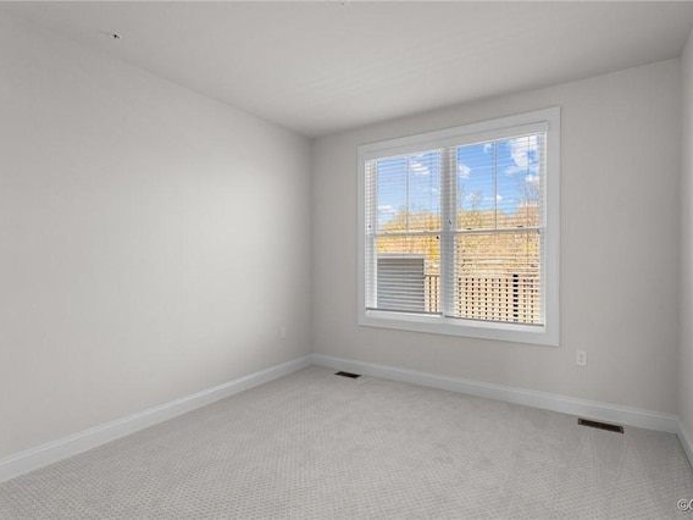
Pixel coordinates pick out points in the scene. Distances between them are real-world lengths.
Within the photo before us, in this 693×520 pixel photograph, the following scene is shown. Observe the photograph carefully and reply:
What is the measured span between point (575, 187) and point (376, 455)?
2425 millimetres

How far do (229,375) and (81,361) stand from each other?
4.19 ft

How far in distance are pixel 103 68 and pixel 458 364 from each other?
3.53m

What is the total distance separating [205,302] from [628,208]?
336cm

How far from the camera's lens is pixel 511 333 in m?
3.29

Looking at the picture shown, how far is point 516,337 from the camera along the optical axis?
10.7ft

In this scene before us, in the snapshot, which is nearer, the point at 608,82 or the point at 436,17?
the point at 436,17

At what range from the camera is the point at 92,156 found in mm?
2678

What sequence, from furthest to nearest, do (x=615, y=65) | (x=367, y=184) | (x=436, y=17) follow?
(x=367, y=184) > (x=615, y=65) > (x=436, y=17)

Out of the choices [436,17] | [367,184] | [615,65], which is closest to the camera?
[436,17]

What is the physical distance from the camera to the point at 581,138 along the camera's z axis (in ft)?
9.82

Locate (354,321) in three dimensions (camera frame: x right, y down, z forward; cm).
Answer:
(9, 66, 430)

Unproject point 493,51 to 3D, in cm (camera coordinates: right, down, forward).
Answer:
(97, -137, 262)

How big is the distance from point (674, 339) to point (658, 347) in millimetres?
107

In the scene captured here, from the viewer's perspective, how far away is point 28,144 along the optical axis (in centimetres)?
238

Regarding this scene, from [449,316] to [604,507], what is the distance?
1.99m

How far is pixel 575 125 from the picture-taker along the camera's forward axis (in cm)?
302

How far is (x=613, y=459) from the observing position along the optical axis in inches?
91.0

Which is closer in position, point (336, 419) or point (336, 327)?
point (336, 419)

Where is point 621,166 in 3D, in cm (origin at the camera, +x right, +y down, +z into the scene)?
(199, -68, 283)

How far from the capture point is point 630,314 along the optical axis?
2.81 m

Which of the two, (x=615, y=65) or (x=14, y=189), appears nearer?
(x=14, y=189)

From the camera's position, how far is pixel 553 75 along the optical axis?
293 centimetres
